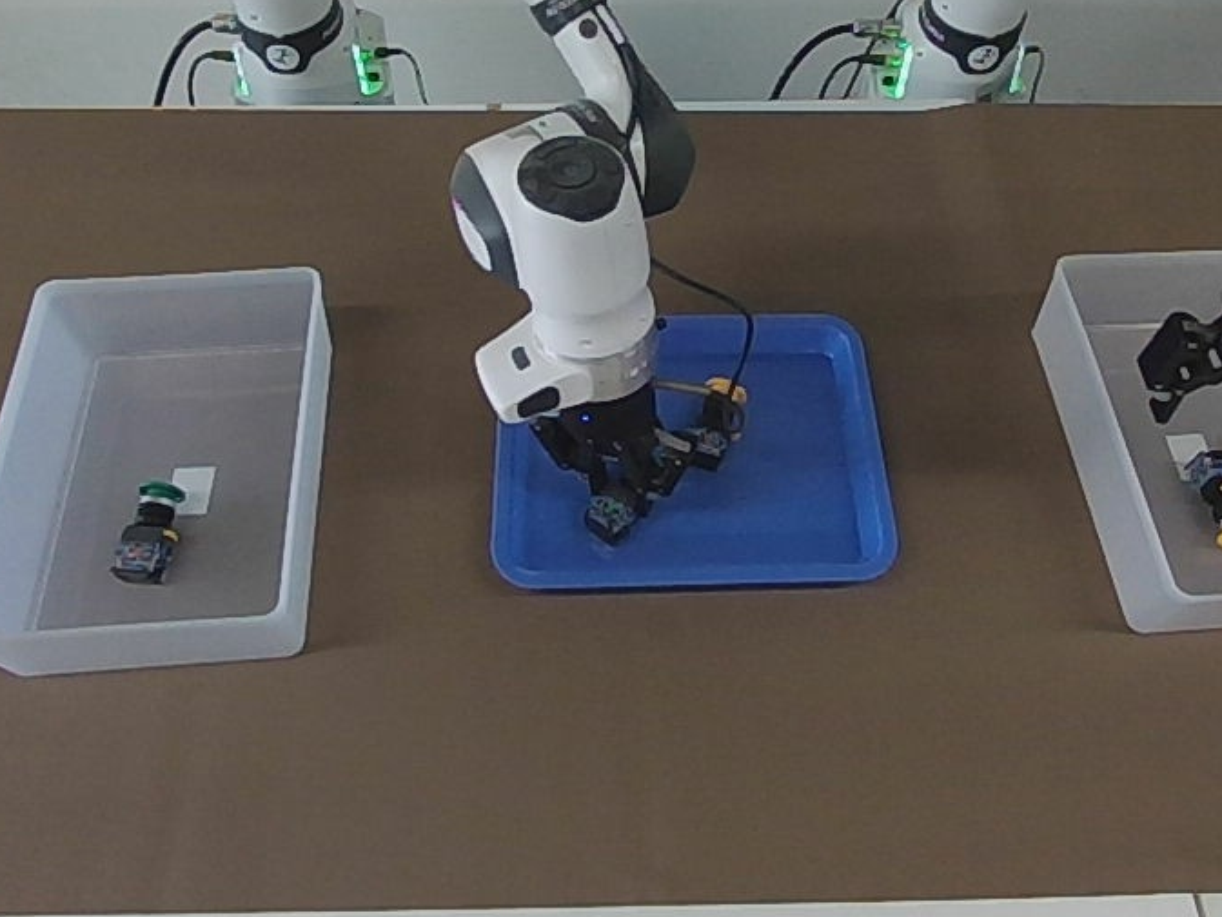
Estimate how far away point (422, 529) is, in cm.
94.3
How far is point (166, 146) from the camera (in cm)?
119.8
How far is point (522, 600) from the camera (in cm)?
90.5
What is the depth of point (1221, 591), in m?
0.924
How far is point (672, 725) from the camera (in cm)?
85.3
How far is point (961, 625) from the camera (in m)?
0.902
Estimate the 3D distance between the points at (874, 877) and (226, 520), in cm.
58.5
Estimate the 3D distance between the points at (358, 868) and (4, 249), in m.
0.707
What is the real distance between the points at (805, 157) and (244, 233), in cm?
59.3
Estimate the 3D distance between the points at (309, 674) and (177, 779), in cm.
11.5
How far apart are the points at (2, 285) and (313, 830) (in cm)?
62.1
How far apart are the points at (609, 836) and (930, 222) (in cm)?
67.6
